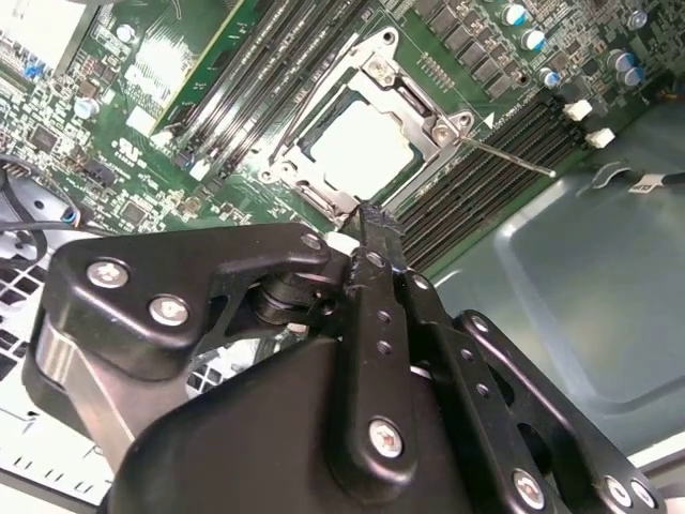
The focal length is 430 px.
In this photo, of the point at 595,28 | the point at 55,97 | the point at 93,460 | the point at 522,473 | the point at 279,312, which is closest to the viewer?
the point at 522,473

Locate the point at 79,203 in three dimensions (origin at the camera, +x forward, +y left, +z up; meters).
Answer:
(0.249, 0.154, 0.030)

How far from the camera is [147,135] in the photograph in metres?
0.226

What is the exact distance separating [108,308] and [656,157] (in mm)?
228

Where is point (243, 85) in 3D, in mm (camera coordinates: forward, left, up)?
(208, 48, 83)

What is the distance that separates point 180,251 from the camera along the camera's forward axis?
8.4cm

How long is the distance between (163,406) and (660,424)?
0.139 meters

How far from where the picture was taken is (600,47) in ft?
0.645

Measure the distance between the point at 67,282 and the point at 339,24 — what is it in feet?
0.574

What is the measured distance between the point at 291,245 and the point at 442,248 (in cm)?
16.8

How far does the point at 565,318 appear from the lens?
18.1cm

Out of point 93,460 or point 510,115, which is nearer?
point 510,115

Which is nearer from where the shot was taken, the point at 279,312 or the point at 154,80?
the point at 279,312

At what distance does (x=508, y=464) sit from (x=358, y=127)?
176 millimetres

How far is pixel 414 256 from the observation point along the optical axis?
10.24 inches

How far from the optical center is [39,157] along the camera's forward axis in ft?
0.767

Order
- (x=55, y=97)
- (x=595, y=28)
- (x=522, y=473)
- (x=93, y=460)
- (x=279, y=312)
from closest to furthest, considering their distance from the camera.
1. (x=522, y=473)
2. (x=279, y=312)
3. (x=595, y=28)
4. (x=55, y=97)
5. (x=93, y=460)

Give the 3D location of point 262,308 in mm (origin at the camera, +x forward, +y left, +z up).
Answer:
(107, 19, -14)

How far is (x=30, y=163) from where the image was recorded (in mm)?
235

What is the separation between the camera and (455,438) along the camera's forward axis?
7.6 centimetres

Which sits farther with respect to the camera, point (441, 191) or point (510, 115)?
point (441, 191)

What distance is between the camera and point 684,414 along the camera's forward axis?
0.398ft
